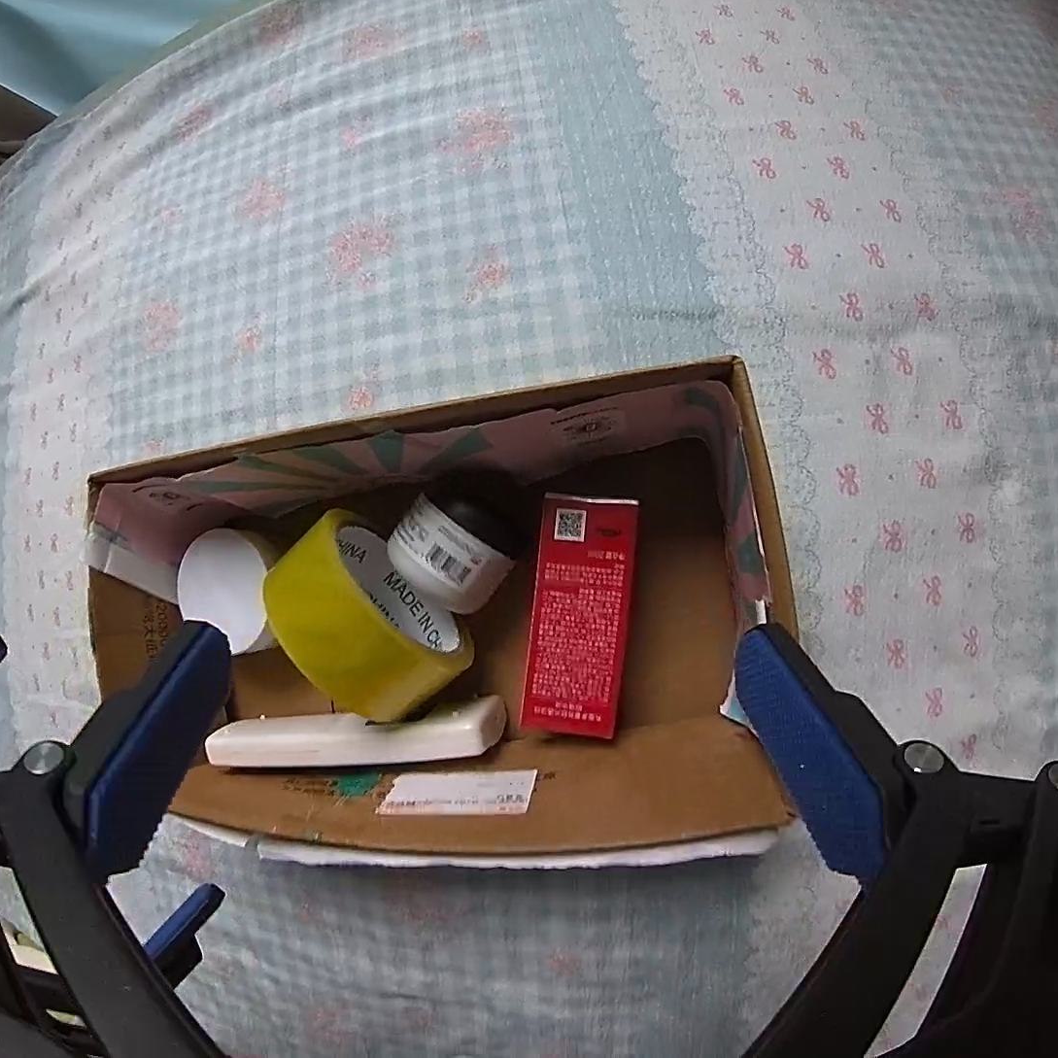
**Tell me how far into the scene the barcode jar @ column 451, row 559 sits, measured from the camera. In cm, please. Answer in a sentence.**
Measured from the camera, the barcode jar @ column 451, row 559 is 23.6 cm away.

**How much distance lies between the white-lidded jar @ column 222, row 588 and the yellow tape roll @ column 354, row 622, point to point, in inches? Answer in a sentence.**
The yellow tape roll @ column 354, row 622 lies at a distance from the white-lidded jar @ column 222, row 588 of about 3.5 in.

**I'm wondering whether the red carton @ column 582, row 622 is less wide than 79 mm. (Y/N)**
Y

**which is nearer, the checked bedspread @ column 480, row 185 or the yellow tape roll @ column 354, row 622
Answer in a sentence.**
Of the checked bedspread @ column 480, row 185 and the yellow tape roll @ column 354, row 622, the shallower in depth is the yellow tape roll.

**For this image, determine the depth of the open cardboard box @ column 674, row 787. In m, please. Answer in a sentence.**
The range from the camera to the open cardboard box @ column 674, row 787 is 0.173 m.

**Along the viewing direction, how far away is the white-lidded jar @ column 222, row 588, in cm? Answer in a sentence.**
The range from the camera to the white-lidded jar @ column 222, row 588 is 26.6 cm.

